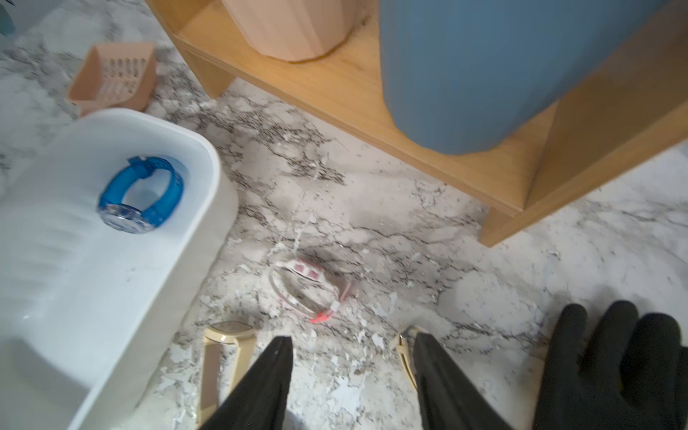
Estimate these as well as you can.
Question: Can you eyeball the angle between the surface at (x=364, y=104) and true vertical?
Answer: 88 degrees

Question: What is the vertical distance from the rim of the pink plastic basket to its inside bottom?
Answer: 21 millimetres

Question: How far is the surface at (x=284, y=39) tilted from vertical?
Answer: 15 degrees

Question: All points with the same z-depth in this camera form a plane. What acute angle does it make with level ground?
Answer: 21 degrees

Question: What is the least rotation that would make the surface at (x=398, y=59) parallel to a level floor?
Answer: 83 degrees

